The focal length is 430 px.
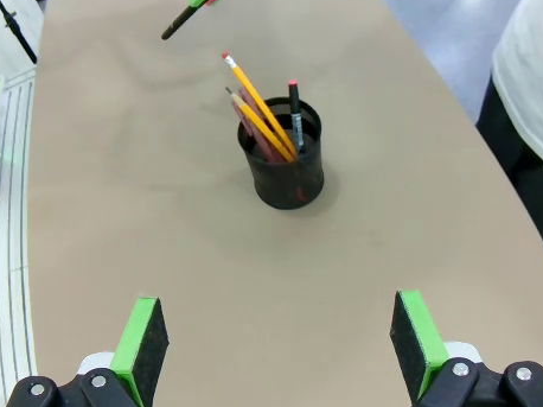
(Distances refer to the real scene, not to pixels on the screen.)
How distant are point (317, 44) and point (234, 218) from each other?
295 millimetres

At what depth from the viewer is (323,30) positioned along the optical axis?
2.012 feet

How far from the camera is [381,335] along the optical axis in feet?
1.336

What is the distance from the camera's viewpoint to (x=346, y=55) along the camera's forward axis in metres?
0.583

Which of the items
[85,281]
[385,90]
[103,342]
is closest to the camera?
[103,342]

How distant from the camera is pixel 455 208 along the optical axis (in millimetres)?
457

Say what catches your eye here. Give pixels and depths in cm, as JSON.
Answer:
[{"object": "dark pen", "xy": [295, 116], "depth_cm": 40.5}]

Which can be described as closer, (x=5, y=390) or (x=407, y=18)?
(x=5, y=390)

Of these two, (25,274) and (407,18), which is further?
(407,18)

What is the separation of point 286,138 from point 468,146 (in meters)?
0.232

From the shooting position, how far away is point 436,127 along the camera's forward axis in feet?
1.669

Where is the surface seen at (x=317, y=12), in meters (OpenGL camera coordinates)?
(0.073, 0.302, -0.634)

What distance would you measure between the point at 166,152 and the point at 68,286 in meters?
0.212

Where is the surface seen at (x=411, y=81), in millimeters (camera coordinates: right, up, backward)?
(191, 164, -547)

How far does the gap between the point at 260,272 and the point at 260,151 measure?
131mm

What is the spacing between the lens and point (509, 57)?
1.854 feet

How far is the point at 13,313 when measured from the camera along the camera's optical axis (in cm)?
61.3

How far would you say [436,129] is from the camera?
507 mm
